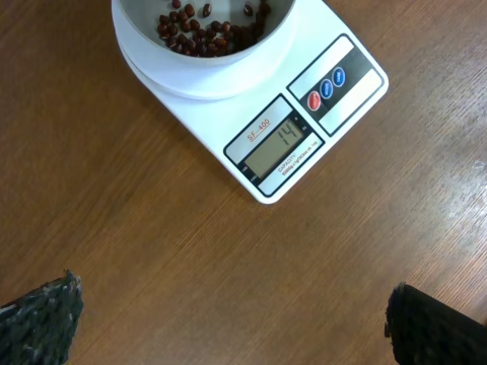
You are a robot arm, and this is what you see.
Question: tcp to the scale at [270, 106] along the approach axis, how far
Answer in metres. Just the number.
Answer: 0.198

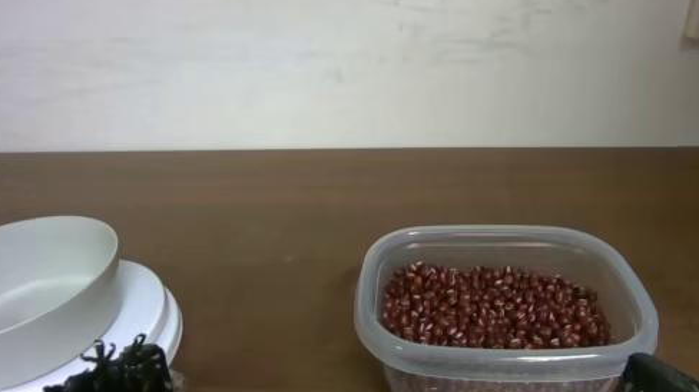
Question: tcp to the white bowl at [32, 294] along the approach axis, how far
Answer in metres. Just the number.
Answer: 0.187

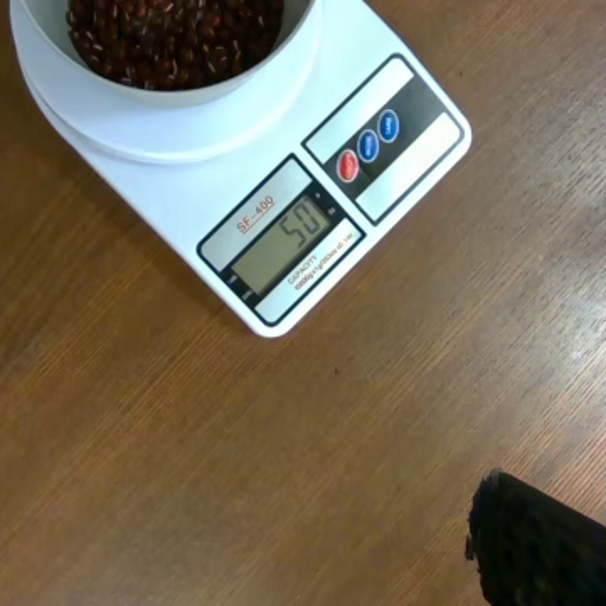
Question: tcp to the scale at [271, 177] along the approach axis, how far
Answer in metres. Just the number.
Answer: 0.199

